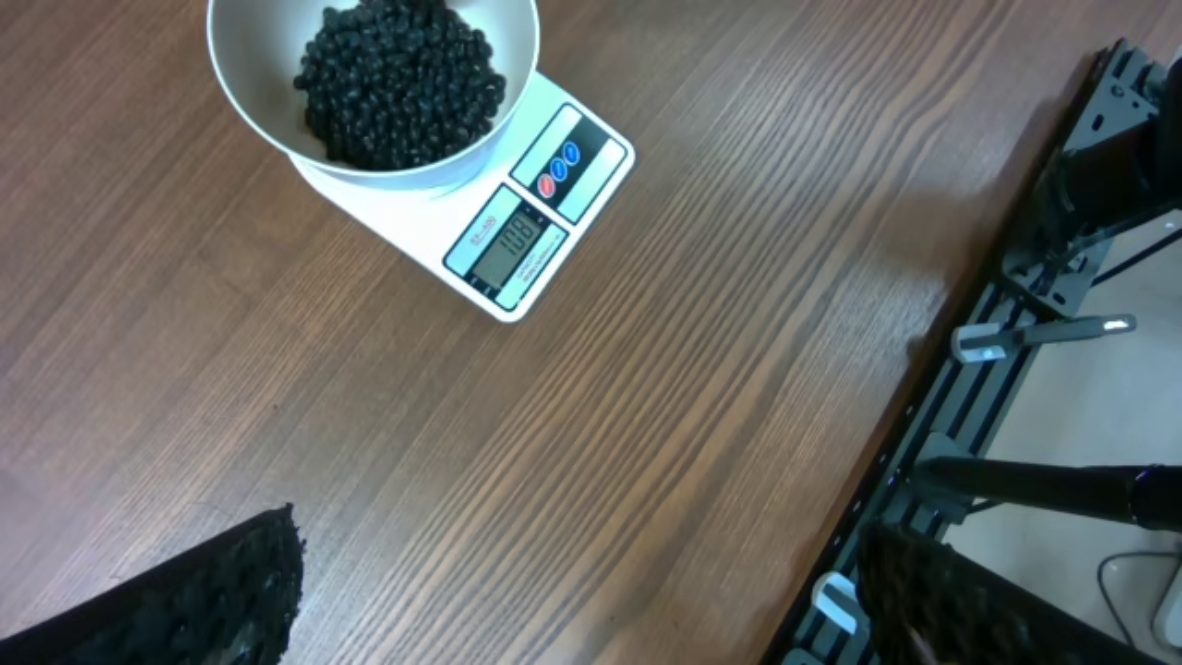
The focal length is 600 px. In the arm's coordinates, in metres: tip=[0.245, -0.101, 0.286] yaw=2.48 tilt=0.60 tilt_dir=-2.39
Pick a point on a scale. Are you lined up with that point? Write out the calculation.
Scale: pixel (490, 233)
Where the gripper would land if it went straight down: (541, 450)
Offset right in the picture ≈ -0.036 m
Offset up in the picture ≈ 0.136 m
Picture right, in the arm's axes = (cos(yaw), sin(yaw)) = (cos(2.48), sin(2.48)) = (-0.789, 0.614)
Picture up, in the arm's axes = (-sin(yaw), cos(yaw)) = (-0.614, -0.789)
Move = offset right × picture right + offset up × picture up = -0.036 × (-0.789, 0.614) + 0.136 × (-0.614, -0.789) = (-0.055, -0.129) m
New position = tip + move = (0.245, -0.101) + (-0.055, -0.129) = (0.190, -0.230) m
Distance to move = √((-0.055)² + (-0.129)²) = 0.140 m
Lined up (within 0.02 m)? 0.140 ≥ 0.02, so no
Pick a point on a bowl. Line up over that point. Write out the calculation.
Bowl: pixel (261, 30)
Where the gripper would land if it went straight down: (541, 450)
Offset right in the picture ≈ -0.162 m
Offset up in the picture ≈ 0.233 m
Picture right, in the arm's axes = (cos(yaw), sin(yaw)) = (cos(2.48), sin(2.48)) = (-0.789, 0.614)
Picture up, in the arm's axes = (-sin(yaw), cos(yaw)) = (-0.614, -0.789)
Move = offset right × picture right + offset up × picture up = -0.162 × (-0.789, 0.614) + 0.233 × (-0.614, -0.789) = (-0.015, -0.283) m
New position = tip + move = (0.245, -0.101) + (-0.015, -0.283) = (0.230, -0.384) m
Distance to move = √((-0.015)² + (-0.283)²) = 0.283 m
Lined up already (within 0.02 m)? 0.283 ≥ 0.02, so no
